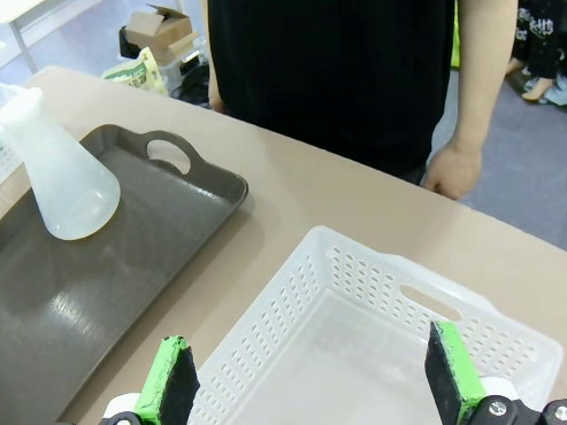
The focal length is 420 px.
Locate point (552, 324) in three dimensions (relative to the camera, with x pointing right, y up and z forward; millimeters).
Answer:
(249, -100, 319)

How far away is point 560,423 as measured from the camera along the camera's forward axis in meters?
0.069

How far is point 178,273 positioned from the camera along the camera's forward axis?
0.396 metres

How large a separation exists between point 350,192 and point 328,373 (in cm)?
20.2

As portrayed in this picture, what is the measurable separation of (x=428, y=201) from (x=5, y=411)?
50.3 centimetres

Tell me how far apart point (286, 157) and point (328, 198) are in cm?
8.2

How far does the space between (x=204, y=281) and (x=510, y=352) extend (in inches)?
11.20

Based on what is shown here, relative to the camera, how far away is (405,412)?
0.967ft

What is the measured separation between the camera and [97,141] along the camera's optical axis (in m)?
0.539

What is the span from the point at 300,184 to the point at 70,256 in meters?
0.278

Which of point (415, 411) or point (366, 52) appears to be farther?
point (366, 52)

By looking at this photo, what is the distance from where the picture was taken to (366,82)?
19.50 inches

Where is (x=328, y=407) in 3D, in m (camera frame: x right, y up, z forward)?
(0.035, -0.156, 0.307)

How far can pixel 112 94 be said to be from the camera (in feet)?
2.165

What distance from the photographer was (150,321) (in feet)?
1.245

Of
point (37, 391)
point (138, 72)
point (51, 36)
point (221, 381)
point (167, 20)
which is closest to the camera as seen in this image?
point (221, 381)

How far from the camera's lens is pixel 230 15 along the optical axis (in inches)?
19.48

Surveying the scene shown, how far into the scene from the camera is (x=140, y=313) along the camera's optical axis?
0.361m

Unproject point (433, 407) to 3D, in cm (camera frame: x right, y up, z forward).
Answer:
(12.0, -15.6, 29.4)

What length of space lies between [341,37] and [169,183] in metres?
0.266

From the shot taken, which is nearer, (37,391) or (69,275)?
(37,391)

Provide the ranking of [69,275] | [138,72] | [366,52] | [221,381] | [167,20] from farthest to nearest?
[167,20] → [138,72] → [366,52] → [69,275] → [221,381]
